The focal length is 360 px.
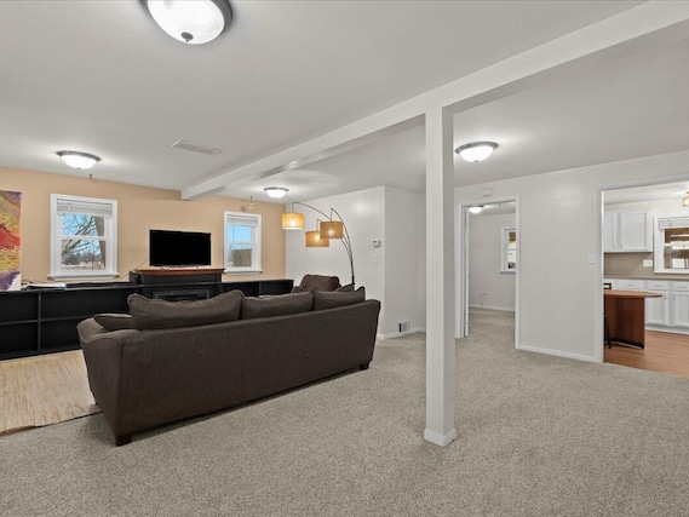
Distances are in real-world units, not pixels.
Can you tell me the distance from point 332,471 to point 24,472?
68.6 inches

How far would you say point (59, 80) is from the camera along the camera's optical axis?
8.05 feet

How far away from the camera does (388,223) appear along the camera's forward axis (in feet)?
19.4

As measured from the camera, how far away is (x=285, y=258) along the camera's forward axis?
7920 mm

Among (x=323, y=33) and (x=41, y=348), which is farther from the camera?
(x=41, y=348)

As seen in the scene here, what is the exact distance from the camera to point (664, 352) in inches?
202

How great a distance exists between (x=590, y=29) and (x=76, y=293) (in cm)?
606

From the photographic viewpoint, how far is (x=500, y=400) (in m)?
3.26

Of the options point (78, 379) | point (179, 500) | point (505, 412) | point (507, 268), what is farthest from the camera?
point (507, 268)

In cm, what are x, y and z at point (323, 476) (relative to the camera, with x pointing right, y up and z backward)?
(-12, -123, -205)

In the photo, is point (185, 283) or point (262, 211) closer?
point (185, 283)

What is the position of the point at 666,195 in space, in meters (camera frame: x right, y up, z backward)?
(5.50, 1.08, -6.50)

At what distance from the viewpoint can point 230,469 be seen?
82.0 inches

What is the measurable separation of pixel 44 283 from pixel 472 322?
7.09m

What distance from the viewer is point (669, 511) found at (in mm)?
1864

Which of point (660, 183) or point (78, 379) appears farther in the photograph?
point (660, 183)

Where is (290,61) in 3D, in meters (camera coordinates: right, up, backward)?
(-0.35, 1.24, -2.28)

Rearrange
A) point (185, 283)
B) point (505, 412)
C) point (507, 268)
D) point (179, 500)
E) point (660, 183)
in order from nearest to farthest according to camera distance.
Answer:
point (179, 500) < point (505, 412) < point (660, 183) < point (185, 283) < point (507, 268)

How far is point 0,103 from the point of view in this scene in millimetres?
2791

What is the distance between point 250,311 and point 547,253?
4066 millimetres

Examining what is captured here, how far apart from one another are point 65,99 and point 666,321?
885cm

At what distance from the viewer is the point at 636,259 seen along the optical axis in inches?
282

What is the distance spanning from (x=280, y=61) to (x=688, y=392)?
15.0 ft
